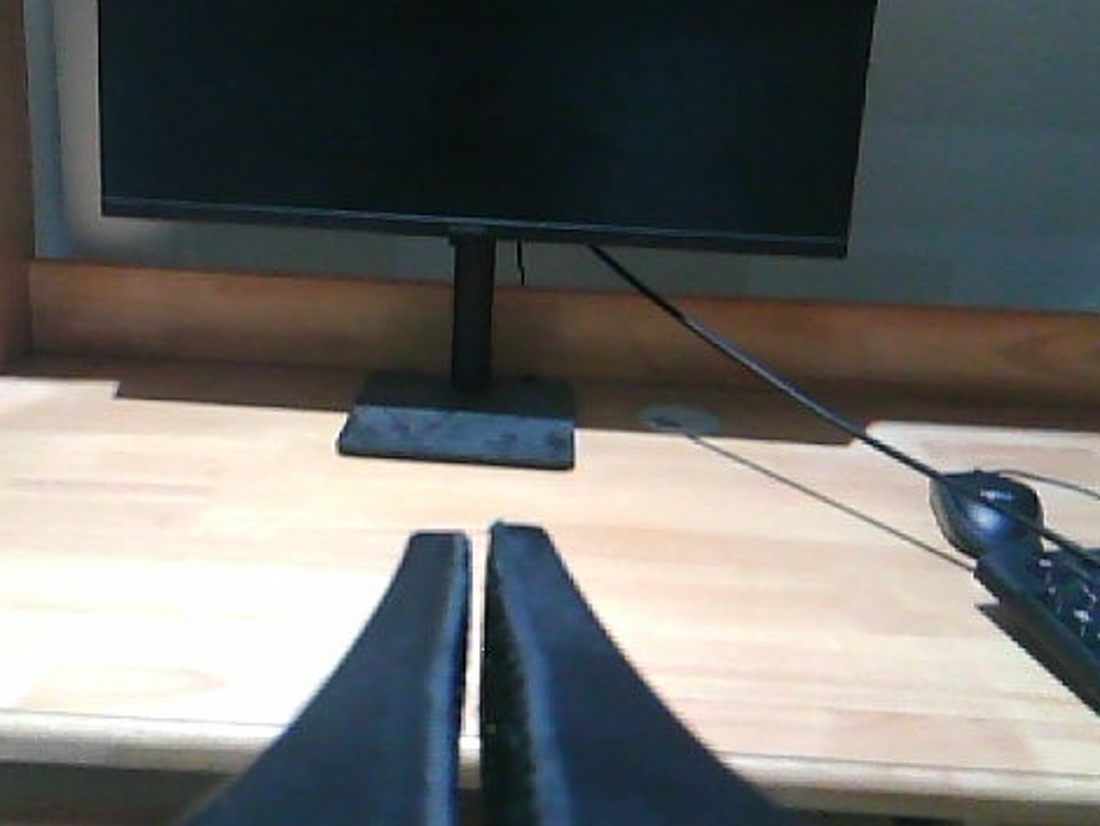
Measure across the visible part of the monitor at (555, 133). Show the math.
True span ≈ 54.6 cm
Opposite edges: (99, 133), (860, 133)
Apparent span = 860 - 99 = 761 px
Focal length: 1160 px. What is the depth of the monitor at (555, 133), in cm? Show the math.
Distance from the camera = focal length * true span / apparent span = 1160 * 54.6 / 761 = 83.2 cm
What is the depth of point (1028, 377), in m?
1.052
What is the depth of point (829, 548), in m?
0.748
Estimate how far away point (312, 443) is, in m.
0.837
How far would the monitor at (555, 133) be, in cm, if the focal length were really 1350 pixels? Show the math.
Distance from the camera = focal length * true span / apparent span = 1350 * 54.6 / 761 = 96.9 cm
